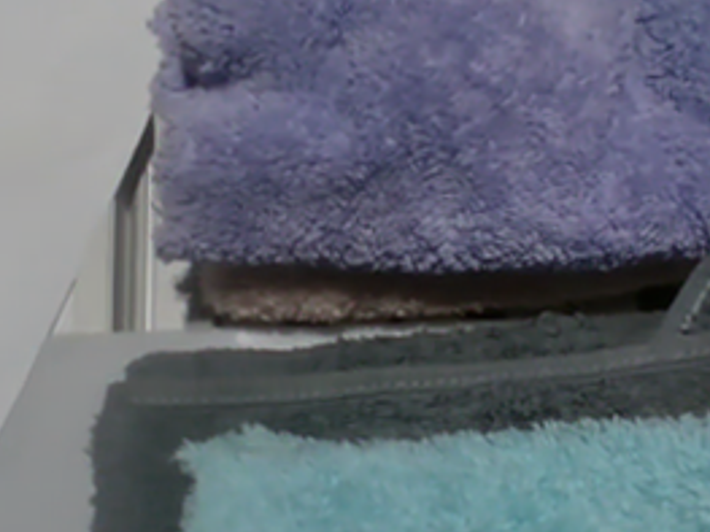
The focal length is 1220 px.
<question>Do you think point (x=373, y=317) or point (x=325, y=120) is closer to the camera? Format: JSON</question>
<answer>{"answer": "point (x=325, y=120)"}</answer>
